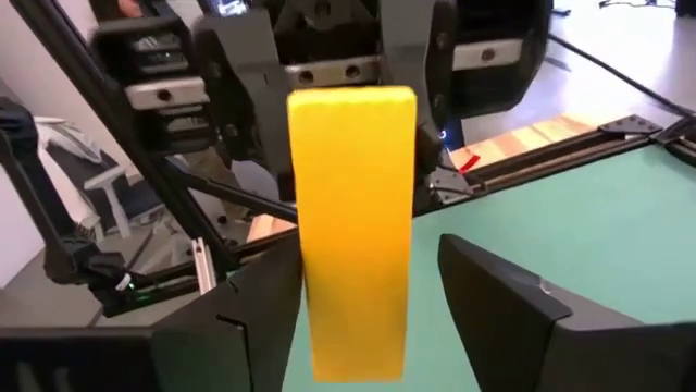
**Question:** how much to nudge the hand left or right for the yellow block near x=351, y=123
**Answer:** It comes to 0.9 cm left.

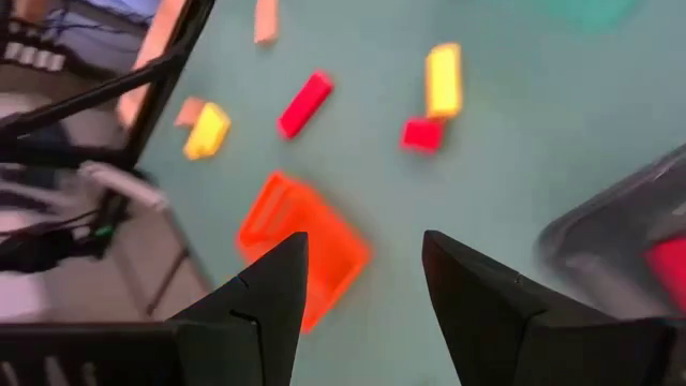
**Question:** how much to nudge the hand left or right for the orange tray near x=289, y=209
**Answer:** It comes to 7.8 cm left.

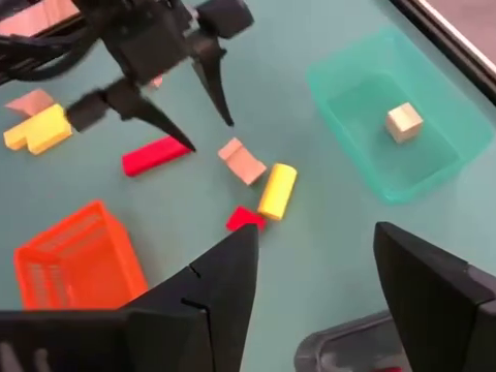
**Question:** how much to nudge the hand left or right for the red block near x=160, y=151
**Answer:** It comes to 18.7 cm left.

